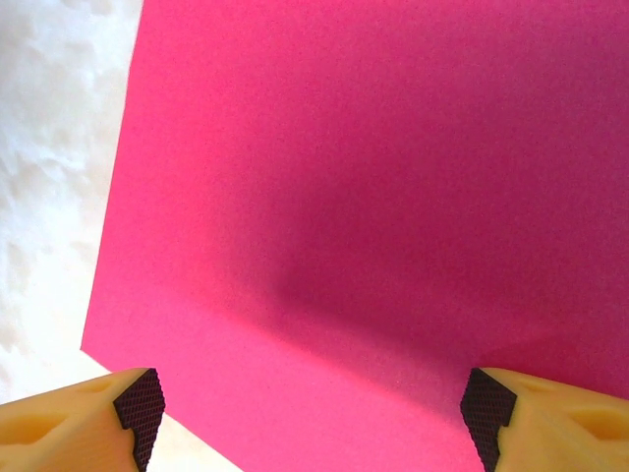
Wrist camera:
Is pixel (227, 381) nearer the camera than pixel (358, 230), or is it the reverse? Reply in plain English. Pixel (358, 230) is nearer the lens.
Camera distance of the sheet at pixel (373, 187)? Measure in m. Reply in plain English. That's 0.10 m.
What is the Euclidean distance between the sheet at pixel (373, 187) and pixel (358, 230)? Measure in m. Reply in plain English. The distance is about 0.01 m.
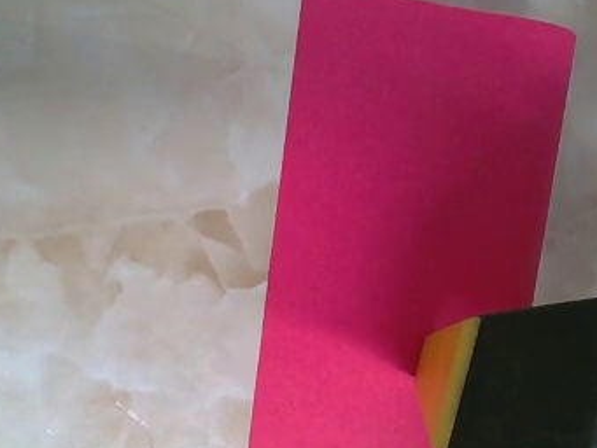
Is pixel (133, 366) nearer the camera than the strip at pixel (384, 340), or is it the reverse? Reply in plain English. Pixel (133, 366) is nearer the lens.
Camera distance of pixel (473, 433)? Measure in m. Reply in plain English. That's 0.16 m.
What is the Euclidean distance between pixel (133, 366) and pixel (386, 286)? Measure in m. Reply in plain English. The distance is about 0.08 m.
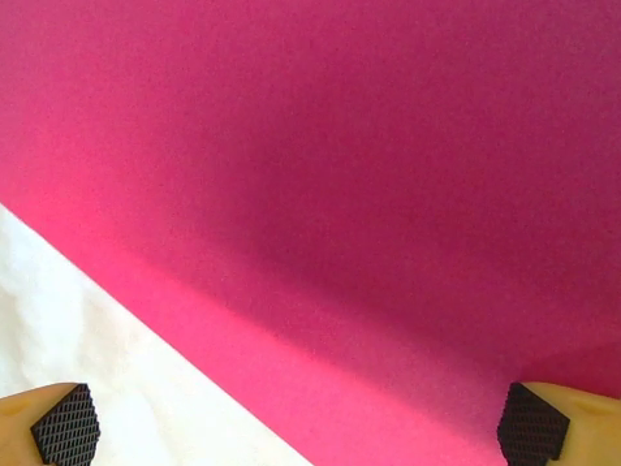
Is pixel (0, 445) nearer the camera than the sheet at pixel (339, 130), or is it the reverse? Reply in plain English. Pixel (0, 445) is nearer the lens.
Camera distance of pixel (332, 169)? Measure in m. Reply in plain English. That's 0.10 m.
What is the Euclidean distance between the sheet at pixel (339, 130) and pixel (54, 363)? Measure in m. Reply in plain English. The distance is about 0.11 m.
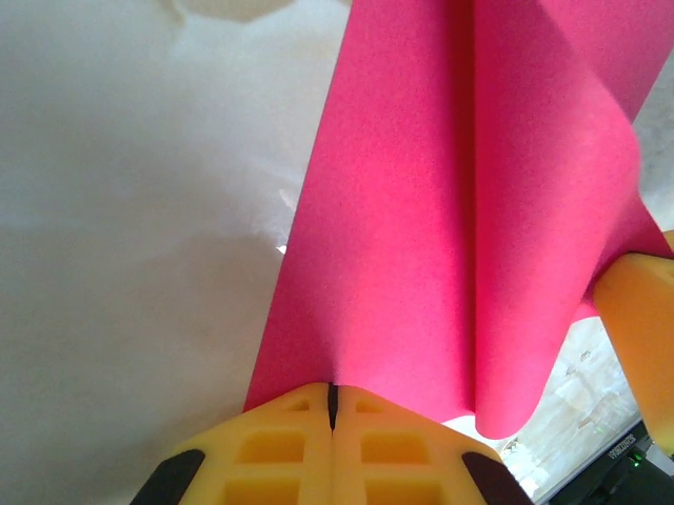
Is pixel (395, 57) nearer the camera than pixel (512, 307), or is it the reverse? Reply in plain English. Pixel (395, 57) is nearer the lens.
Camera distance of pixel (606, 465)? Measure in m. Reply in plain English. That's 0.34 m.
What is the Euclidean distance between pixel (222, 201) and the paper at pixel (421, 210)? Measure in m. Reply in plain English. The distance is about 0.04 m.
